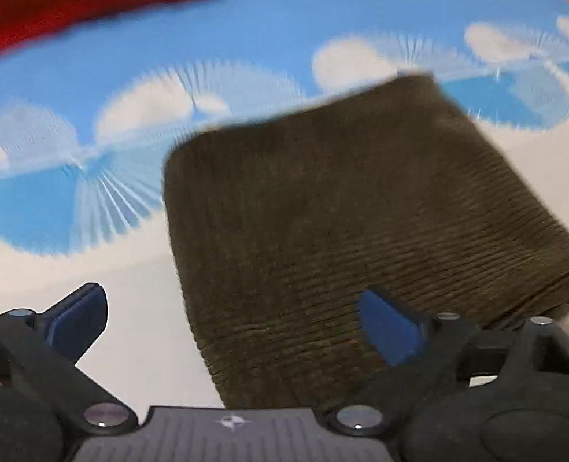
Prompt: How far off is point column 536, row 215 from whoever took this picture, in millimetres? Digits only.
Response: 326

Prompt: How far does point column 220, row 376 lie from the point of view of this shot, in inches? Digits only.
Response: 10.2

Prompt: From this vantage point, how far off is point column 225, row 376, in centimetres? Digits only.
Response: 25.7

